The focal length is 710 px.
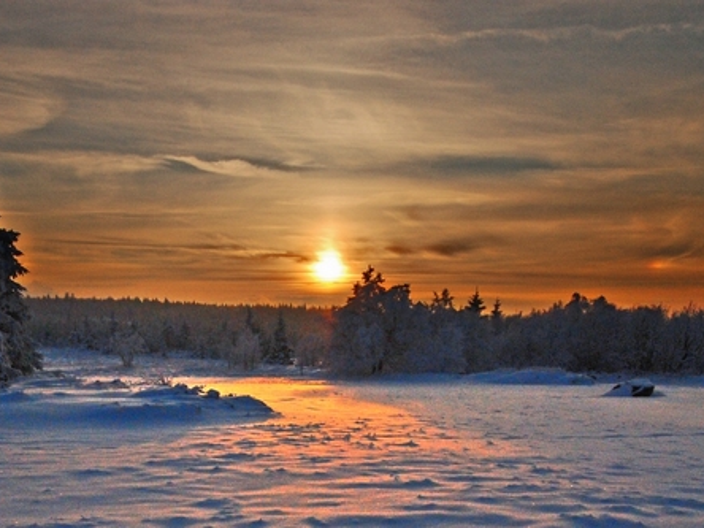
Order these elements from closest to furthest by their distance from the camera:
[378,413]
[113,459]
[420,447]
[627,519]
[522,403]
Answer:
[627,519]
[113,459]
[420,447]
[378,413]
[522,403]

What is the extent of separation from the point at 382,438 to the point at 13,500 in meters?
7.35

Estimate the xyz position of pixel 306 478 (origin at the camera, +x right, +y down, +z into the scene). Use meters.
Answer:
(-0.57, 2.58, 8.62)

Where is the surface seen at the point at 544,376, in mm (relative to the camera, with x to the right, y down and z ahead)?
(12150, 7328, 49033)

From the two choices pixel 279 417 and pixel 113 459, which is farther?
pixel 279 417

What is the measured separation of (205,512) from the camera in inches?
262

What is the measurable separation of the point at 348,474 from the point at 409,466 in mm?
1110

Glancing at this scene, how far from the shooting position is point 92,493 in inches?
287

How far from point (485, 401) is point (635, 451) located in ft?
46.2

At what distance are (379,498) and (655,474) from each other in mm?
4123

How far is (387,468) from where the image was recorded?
9.49 m

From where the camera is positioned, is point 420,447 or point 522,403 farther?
point 522,403

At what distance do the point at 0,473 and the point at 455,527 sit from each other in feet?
18.3

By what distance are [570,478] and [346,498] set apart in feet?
10.4

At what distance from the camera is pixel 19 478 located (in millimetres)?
8070

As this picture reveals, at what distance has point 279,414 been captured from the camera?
1772 cm

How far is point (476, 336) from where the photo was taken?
78971mm

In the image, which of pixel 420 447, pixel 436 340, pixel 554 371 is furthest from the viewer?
pixel 436 340

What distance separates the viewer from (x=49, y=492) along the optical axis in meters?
7.33

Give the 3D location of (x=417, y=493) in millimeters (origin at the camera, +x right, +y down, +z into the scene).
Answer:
(659, 2452, 7819)

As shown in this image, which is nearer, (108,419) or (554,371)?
(108,419)

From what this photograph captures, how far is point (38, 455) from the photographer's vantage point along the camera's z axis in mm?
9850

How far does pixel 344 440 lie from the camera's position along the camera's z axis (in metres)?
12.6
